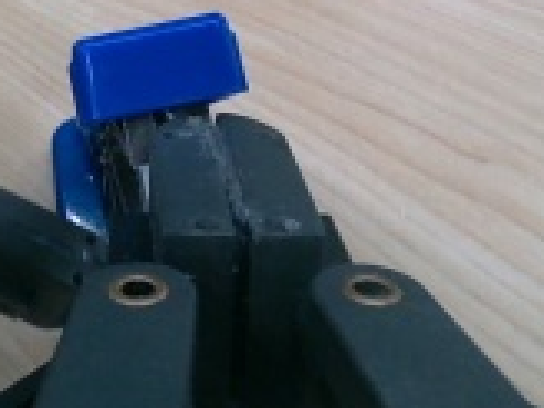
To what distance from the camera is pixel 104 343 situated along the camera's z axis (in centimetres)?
6.2

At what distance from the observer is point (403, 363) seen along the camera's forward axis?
6.4 centimetres

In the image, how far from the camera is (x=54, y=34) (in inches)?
10.54

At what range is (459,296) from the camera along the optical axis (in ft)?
0.668

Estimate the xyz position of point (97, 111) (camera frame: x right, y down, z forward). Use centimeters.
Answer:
(-3.3, -1.7, 13.1)

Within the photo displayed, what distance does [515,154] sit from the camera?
0.237 meters

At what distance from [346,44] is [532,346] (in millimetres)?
125

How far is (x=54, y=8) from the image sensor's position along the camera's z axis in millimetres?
279

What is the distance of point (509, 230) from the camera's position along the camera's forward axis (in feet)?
0.717

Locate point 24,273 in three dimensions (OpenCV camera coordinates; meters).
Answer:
(-0.054, 0.015, 0.152)

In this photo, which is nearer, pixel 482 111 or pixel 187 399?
pixel 187 399

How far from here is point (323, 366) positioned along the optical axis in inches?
2.80

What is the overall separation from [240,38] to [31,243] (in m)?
0.142

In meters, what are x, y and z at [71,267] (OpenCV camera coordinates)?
(-0.045, 0.014, 0.158)

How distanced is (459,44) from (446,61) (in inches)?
0.45

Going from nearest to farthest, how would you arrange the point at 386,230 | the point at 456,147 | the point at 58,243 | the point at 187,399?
the point at 187,399 < the point at 58,243 < the point at 386,230 < the point at 456,147

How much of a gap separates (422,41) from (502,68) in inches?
1.13

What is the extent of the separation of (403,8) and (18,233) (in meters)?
0.186

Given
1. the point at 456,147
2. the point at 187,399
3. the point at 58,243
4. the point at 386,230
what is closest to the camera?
the point at 187,399

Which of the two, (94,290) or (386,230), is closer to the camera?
(94,290)

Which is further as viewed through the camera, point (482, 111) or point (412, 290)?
point (482, 111)

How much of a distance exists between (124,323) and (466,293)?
15.4 cm

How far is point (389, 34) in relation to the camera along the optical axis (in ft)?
0.898
